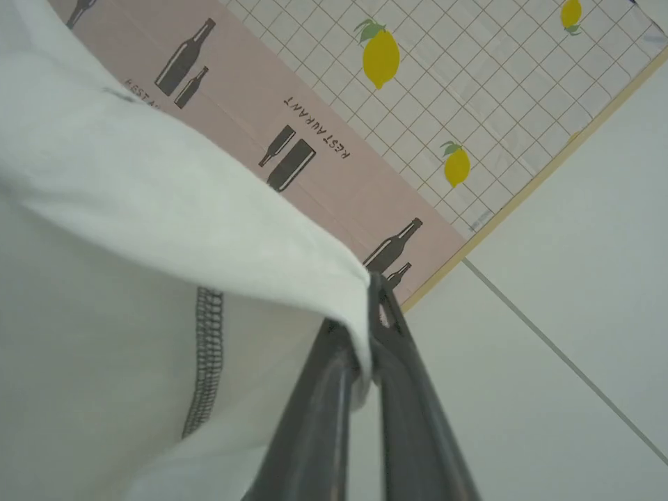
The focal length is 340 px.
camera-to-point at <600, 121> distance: 60.3 centimeters
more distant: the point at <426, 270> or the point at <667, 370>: The point at <667, 370>
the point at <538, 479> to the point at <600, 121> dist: 91.3 centimeters
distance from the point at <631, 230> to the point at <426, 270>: 54.6 centimeters
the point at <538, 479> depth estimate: 88.6 centimeters
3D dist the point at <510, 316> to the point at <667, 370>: 42.8 centimeters
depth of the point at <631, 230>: 77.8 centimeters
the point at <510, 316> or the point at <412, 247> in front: The point at <412, 247>
